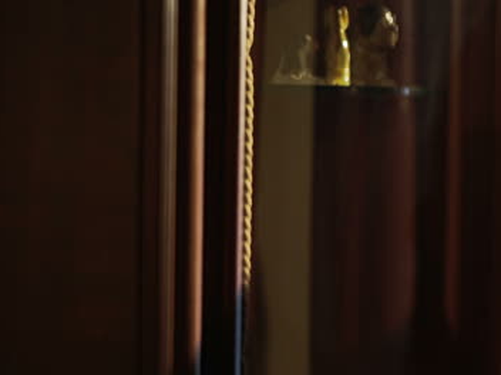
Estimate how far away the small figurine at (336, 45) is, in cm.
189.2
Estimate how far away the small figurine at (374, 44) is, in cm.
190.7
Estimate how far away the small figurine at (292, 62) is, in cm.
185.2
